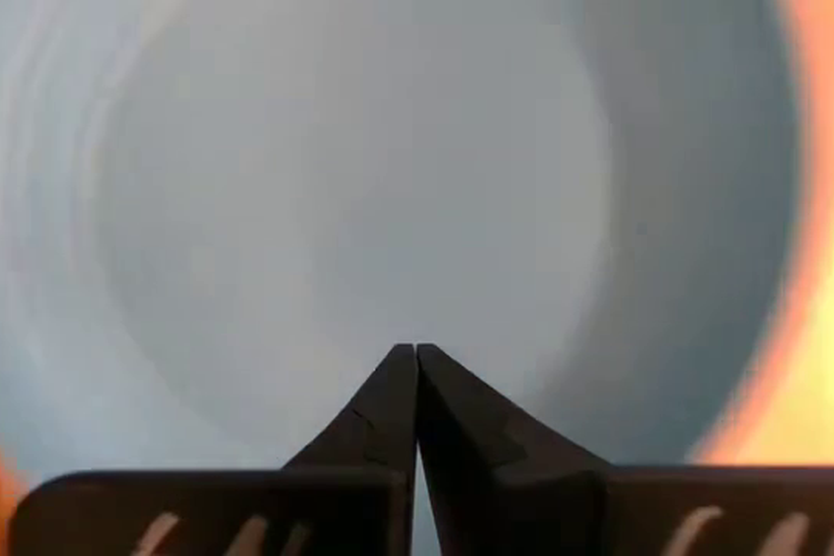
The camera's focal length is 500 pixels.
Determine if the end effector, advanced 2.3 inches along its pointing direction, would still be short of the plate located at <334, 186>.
Yes.
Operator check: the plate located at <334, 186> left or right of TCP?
Left.
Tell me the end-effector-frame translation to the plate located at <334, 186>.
Left 0.9 inches, up 1.0 inches, forward 3.0 inches.
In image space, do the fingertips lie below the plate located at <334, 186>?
Yes.
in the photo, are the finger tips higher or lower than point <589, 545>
Higher.
